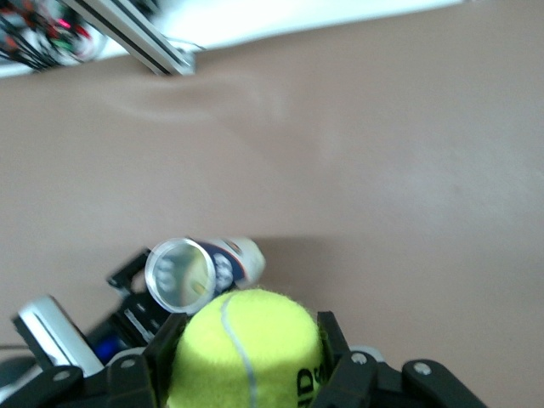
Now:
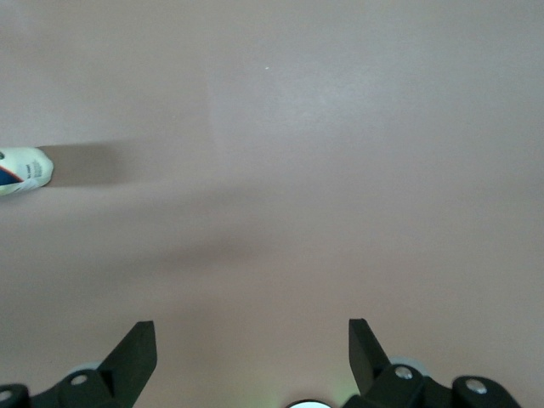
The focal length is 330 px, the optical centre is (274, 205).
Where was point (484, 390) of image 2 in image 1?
on the gripper
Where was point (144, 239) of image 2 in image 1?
hidden
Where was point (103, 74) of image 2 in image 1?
[337, 169]
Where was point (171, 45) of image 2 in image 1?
[420, 144]
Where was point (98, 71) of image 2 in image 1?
[332, 166]
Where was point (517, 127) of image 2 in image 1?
out of view
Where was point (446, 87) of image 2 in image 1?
out of view
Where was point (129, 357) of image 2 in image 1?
on the gripper
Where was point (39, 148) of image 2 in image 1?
[252, 240]
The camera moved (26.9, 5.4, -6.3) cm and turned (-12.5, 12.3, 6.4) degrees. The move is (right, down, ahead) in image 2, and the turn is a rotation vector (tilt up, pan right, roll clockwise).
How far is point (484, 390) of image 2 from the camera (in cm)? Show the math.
Same point in image 1: it moves with the camera, so can't triangulate
Depth by eye ≈ 9.2 cm
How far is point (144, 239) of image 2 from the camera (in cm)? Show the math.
Same point in image 1: hidden, so can't triangulate
Depth by eye ≈ 61.8 cm
